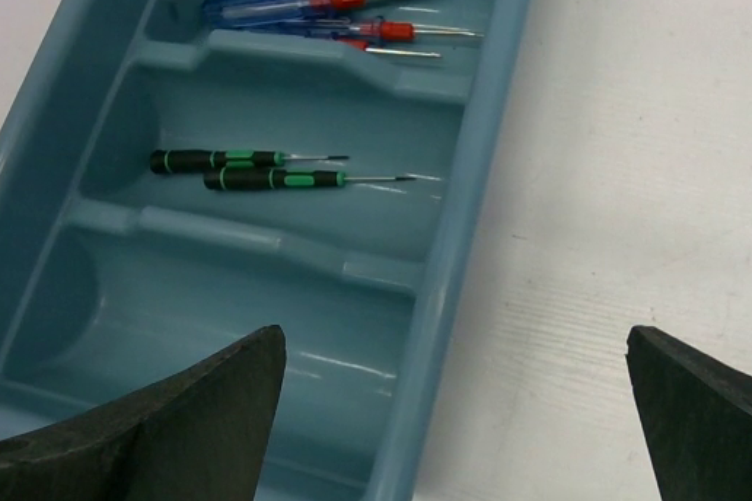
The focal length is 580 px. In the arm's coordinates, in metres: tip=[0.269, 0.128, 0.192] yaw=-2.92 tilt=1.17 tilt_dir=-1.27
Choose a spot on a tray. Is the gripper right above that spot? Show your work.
Tray: pixel (127, 271)
Going straight down, the gripper lands at: (515, 400)
Gap right in the picture: about -0.255 m
Gap up in the picture: about 0.086 m
Picture right, in the arm's axes = (cos(yaw), sin(yaw)) = (cos(-2.92), sin(-2.92)) = (-0.976, -0.220)
Picture up, in the arm's axes = (-sin(yaw), cos(yaw)) = (0.220, -0.976)
Move = gap right * picture right + gap up * picture up = -0.255 * (-0.976, -0.220) + 0.086 * (0.220, -0.976) = (0.268, -0.028) m
Target = tip + move = (0.269, 0.128) + (0.268, -0.028) = (0.537, 0.100) m
Length of the move = sqrt(0.268^2 + (-0.028)^2) = 0.269 m
Lined up (within 0.02 m)? 0.269 >= 0.02, so no
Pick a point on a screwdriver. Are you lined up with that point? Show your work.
Screwdriver: pixel (163, 160)
Going straight down, the gripper lands at: (515, 400)
Gap right in the picture: about -0.240 m
Gap up in the picture: about 0.166 m
Picture right, in the arm's axes = (cos(yaw), sin(yaw)) = (cos(-2.92), sin(-2.92)) = (-0.976, -0.220)
Picture up, in the arm's axes = (-sin(yaw), cos(yaw)) = (0.220, -0.976)
Move = gap right * picture right + gap up * picture up = -0.240 * (-0.976, -0.220) + 0.166 * (0.220, -0.976) = (0.271, -0.109) m
Target = tip + move = (0.269, 0.128) + (0.271, -0.109) = (0.540, 0.019) m
Length of the move = sqrt(0.271^2 + (-0.109)^2) = 0.292 m
Lined up (within 0.02 m)? 0.292 >= 0.02, so no
